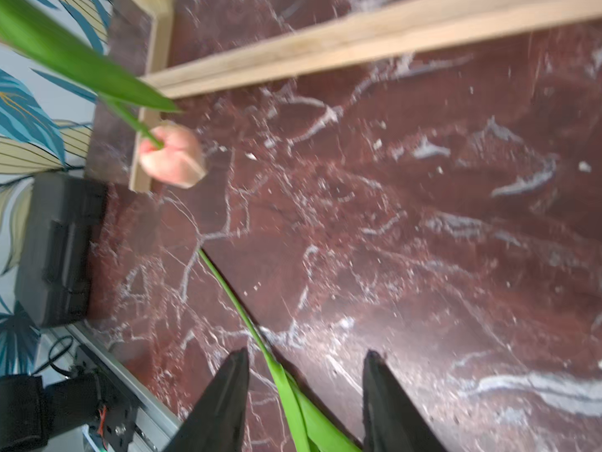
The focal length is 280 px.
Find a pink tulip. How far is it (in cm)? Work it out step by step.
Pixel: (175, 163)
Edges: (153, 178), (195, 135)
Size in the image = sqrt((195 - 153)**2 + (178 - 135)**2) = 60 px
True size ~ 3.5 cm
Depth = focal length * true size / size in the image = 280 * 3.5 / 60 = 16.3 cm
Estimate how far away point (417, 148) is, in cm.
21.5
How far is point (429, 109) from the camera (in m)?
0.214
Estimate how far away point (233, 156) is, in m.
0.330
